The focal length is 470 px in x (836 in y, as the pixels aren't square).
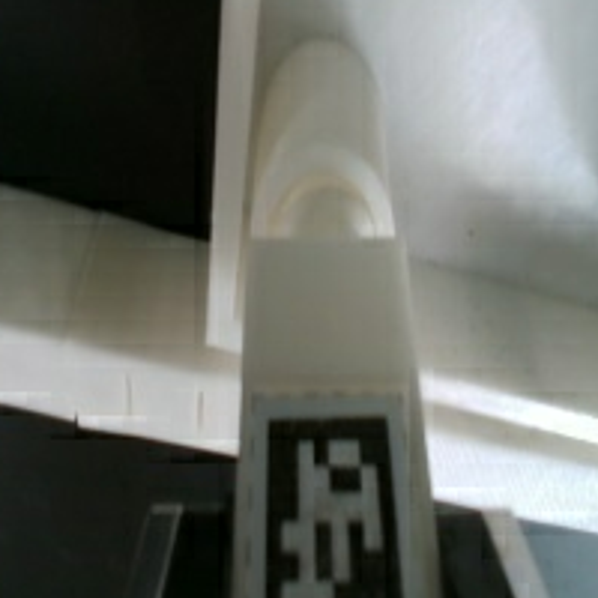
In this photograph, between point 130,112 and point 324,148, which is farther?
point 130,112

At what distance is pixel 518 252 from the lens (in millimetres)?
143

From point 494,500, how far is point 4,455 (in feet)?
0.621

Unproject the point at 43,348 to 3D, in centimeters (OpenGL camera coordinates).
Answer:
(-6.5, -0.7, -12.1)

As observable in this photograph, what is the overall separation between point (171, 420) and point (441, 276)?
0.083m

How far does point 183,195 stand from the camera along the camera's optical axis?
0.139 meters

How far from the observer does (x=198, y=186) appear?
0.138 metres

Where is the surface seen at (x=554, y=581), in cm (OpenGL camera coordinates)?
(12.5, -7.8, -23.5)

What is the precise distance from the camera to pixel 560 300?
5.94 inches

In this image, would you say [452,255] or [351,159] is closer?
[351,159]

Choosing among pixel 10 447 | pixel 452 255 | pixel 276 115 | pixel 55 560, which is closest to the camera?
pixel 276 115

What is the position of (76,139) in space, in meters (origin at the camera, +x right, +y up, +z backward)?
(-0.062, 0.025, -0.132)

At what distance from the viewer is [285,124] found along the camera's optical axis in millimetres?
105

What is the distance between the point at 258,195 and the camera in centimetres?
10.5

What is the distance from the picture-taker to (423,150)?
129 millimetres

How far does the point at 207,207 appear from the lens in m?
0.141

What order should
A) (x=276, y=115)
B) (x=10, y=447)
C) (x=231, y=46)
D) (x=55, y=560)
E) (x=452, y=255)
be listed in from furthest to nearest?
(x=55, y=560) → (x=10, y=447) → (x=452, y=255) → (x=276, y=115) → (x=231, y=46)

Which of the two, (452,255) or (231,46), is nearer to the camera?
(231,46)

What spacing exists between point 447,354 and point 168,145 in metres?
0.084

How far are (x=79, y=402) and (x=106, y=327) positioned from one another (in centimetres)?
1.5

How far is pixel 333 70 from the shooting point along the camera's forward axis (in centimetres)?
11.2

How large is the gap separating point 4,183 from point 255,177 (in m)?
0.082

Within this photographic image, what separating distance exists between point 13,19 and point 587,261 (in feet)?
0.539
